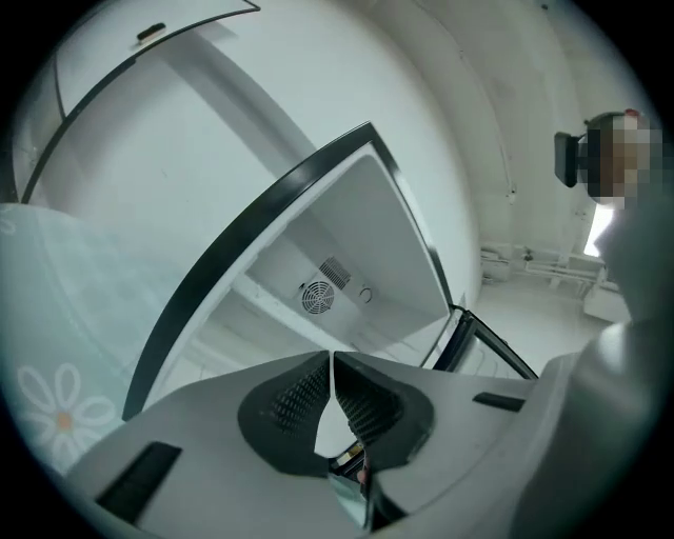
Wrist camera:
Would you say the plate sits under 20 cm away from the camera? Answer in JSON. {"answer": null}
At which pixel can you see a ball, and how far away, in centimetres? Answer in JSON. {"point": null, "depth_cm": null}
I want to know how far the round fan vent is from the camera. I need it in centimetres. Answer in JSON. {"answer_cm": 35.9}
